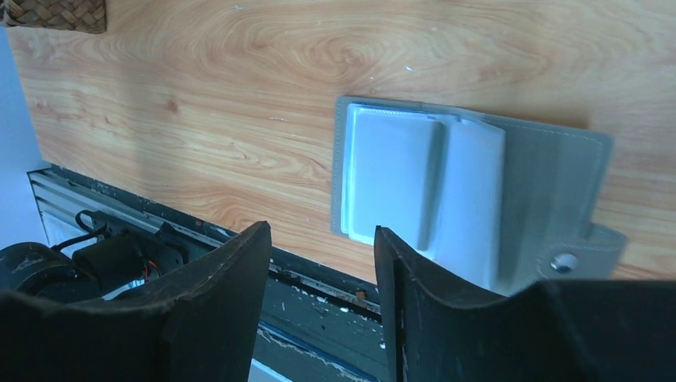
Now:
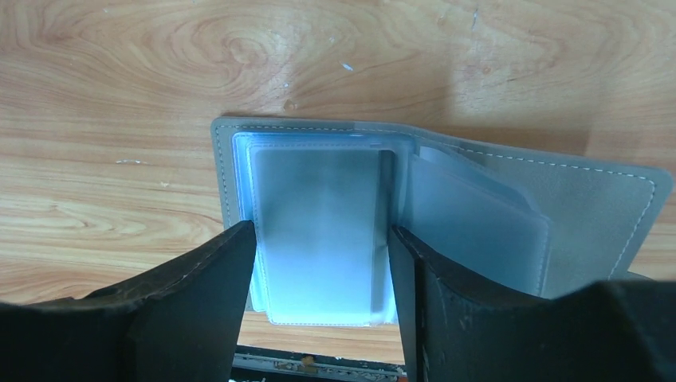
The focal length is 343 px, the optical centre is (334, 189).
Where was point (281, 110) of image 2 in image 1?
[368, 93]
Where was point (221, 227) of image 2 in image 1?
[319, 168]
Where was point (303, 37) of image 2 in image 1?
[385, 49]
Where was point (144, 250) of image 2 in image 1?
[272, 178]
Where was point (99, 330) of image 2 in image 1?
on the gripper
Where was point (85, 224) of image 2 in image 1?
[245, 157]
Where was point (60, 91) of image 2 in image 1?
[253, 74]
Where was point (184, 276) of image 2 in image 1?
on the gripper
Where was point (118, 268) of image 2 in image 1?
[254, 189]
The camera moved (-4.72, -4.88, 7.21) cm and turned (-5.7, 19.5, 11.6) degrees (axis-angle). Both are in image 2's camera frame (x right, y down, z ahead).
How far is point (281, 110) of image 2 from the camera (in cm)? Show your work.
Match in image 1: (368, 93)
Lens distortion: small
Corrected for the turn = (368, 93) rotated by (5.7, -19.5, -11.6) degrees = (224, 58)
Parallax in x = 224 - 281 = -57 px
Pixels from centre = 224 - 334 = -110 px
Depth = (focal length · move right - pixels from centre · move ahead) / parallax = (343 · (-4.72) - (-110) · 7.21) / (-57) = (-1618.96 - (-793.1)) / (-57) = -825.86 / (-57) = 14.5 cm
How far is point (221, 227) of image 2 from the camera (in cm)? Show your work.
Match in image 1: (319, 168)
Lens distortion: small
Corrected for the turn = (319, 168) rotated by (5.7, -19.5, -11.6) degrees = (187, 147)
Parallax in y = 147 - 227 = -80 px
Pixels from centre = 147 - 189 = -42 px
Depth = (focal length · move down - pixels from centre · move ahead) / parallax = (343 · (-4.88) - (-42) · 7.21) / (-80) = (-1673.84 - (-302.82)) / (-80) = -1371.02 / (-80) = 17.1 cm
